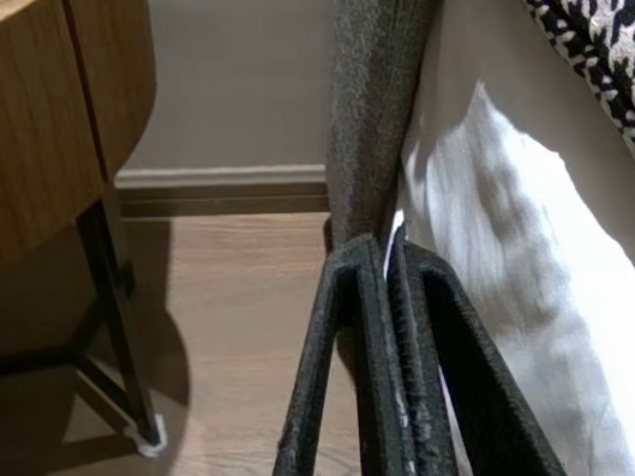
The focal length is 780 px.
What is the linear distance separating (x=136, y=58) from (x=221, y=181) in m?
0.573

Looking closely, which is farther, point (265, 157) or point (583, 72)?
point (265, 157)

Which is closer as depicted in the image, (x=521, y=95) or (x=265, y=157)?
(x=521, y=95)

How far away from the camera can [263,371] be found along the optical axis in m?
0.951

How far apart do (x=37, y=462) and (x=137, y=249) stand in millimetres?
329

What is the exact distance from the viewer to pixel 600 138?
35.4cm

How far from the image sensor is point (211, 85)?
0.958 m

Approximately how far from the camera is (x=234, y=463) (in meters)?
0.866

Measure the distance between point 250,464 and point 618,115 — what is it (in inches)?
25.99

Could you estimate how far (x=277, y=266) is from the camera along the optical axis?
1063mm

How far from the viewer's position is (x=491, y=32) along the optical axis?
17.86 inches

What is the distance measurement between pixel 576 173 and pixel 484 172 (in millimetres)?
84

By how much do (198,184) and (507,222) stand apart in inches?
28.95

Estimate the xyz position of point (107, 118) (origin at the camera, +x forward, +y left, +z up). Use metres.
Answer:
(0.501, 0.136, 0.077)

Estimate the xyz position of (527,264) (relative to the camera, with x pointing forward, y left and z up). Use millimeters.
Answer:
(374, -100, -13)

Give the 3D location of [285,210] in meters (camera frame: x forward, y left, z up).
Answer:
(1.133, 0.049, 0.038)

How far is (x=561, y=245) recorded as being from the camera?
34.9 cm

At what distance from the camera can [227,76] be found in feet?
3.109

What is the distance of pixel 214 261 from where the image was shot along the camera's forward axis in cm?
106.3

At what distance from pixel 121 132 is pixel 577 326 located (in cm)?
32.9
